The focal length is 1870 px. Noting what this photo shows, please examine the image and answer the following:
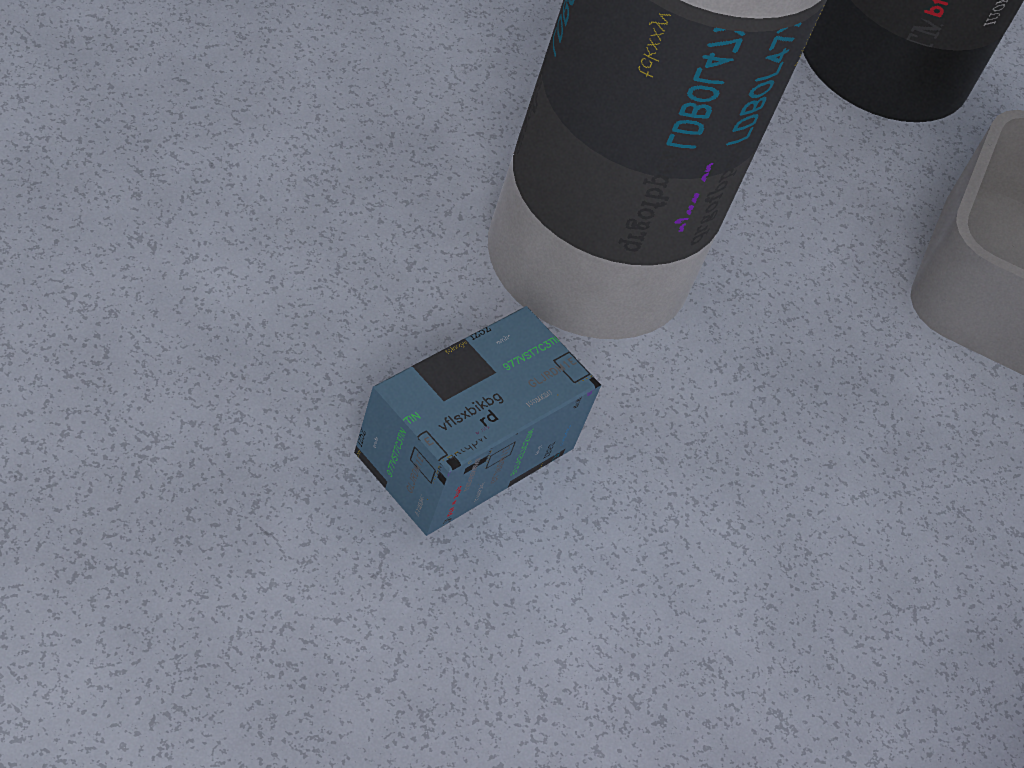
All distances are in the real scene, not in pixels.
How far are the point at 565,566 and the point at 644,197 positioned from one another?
0.394 feet

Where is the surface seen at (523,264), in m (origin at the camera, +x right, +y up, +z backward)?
(0.004, 0.041, -0.643)

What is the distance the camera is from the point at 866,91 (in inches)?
29.72

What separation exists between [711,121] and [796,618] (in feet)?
0.528

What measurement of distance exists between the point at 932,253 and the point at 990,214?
0.195 ft

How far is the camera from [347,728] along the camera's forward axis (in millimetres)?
541

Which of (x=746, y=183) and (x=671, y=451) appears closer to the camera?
(x=671, y=451)

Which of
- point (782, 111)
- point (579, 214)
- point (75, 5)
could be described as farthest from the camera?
point (782, 111)

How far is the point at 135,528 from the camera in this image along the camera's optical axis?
1.854 feet

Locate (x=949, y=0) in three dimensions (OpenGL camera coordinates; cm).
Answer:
(16.7, 14.6, -71.3)

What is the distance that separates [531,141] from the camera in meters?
0.617

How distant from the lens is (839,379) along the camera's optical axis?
668mm

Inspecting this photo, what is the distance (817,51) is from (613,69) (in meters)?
0.223

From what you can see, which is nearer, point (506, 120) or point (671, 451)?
point (671, 451)

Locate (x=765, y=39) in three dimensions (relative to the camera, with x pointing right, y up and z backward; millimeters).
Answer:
(74, 101, -549)

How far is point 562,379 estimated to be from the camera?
590 mm

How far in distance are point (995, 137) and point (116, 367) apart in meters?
0.337

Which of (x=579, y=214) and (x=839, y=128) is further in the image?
(x=839, y=128)

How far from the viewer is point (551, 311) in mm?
648

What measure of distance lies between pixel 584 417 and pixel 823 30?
24.0 cm

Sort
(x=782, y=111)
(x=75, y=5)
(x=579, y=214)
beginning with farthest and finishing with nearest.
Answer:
(x=782, y=111) > (x=75, y=5) > (x=579, y=214)

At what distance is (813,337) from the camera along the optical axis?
67.8 centimetres

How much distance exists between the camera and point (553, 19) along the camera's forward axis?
0.752 metres
